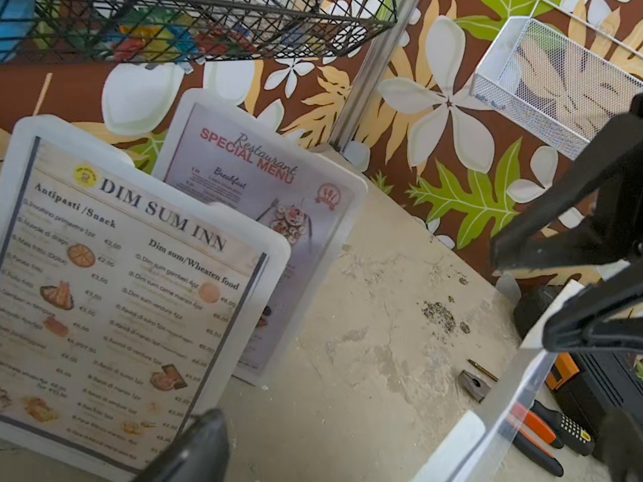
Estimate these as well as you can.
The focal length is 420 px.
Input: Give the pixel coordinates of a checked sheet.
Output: can't see any checked sheet
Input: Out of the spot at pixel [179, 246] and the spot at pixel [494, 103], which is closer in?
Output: spot at pixel [179, 246]
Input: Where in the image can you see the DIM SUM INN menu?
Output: [110, 290]
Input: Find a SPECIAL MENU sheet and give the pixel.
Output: [281, 185]
